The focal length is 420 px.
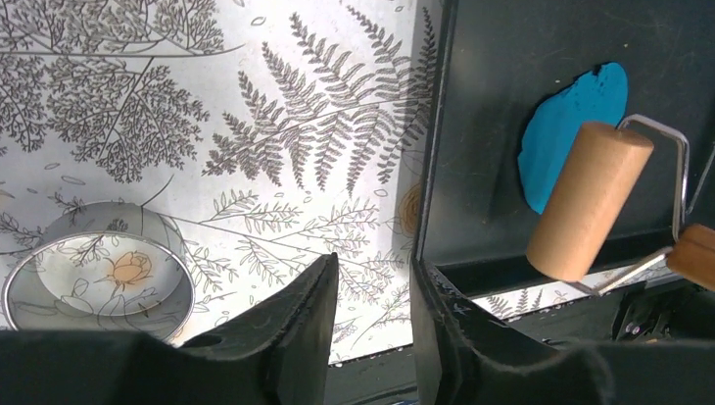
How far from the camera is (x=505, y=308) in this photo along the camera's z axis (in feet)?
1.149

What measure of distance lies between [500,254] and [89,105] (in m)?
0.277

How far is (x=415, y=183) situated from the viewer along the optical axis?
26.8 cm

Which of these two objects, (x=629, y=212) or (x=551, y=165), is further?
(x=629, y=212)

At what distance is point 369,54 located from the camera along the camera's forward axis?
227 millimetres

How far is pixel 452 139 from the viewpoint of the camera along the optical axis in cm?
26.5

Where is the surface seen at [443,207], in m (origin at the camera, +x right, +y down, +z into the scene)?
(0.058, 0.003, 0.283)

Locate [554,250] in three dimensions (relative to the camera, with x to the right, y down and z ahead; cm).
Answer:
(12.3, 3.0, 25.4)

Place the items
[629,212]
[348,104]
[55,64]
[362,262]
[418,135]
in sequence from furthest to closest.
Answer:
[629,212], [362,262], [418,135], [348,104], [55,64]

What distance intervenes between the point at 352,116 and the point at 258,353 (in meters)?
0.188

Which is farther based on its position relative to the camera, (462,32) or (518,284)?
(518,284)

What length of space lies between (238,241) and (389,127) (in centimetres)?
10.8

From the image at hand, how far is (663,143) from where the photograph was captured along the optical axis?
346 mm

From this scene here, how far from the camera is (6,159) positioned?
0.187m

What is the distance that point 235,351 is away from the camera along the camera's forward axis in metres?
0.069

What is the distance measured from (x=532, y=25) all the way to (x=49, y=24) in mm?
247

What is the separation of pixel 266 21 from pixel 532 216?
0.765ft

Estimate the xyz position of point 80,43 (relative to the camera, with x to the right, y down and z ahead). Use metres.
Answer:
(-0.114, -0.066, 0.182)

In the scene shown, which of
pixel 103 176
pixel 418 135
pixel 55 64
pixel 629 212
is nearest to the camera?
pixel 55 64

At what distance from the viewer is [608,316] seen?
0.418 meters

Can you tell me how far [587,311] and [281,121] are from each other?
352mm

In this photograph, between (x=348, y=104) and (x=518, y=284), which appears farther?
(x=518, y=284)

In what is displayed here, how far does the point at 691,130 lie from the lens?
35.4cm
